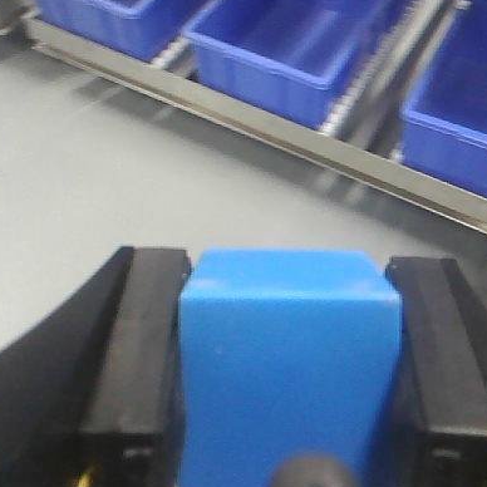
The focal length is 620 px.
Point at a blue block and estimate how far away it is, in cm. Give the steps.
Position in the image: (290, 334)
Edges: (290, 457), (291, 251)
Size in pixels = sqrt((291 - 290)^2 + (457 - 251)^2) = 206 px
Actual size ≈ 3.4 cm
Depth = focal length * actual size / size in pixels = 620 * 3.4 / 206 = 10.2 cm
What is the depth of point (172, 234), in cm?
135.4
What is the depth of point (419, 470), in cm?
8.0
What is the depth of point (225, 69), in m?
1.382
